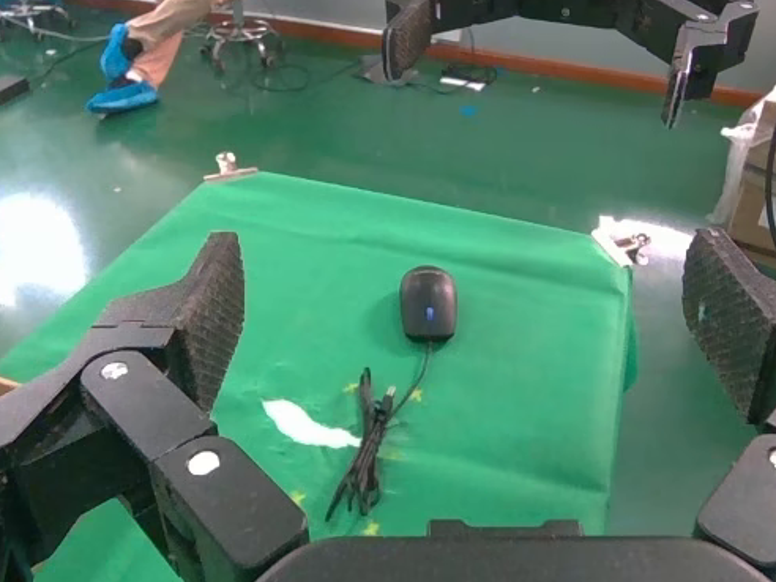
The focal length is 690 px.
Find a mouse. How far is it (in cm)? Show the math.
Pixel: (428, 303)
Edge pixels: (429, 267), (429, 343)
Apparent size = 343 − 267 = 76 px
Real size ≈ 7.9 cm
Distance from the camera = focal length × real size ÷ apparent size = 690 × 7.9 ÷ 76 = 71.7 cm
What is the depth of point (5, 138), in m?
2.85
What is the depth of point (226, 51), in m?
3.72
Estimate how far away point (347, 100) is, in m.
3.23
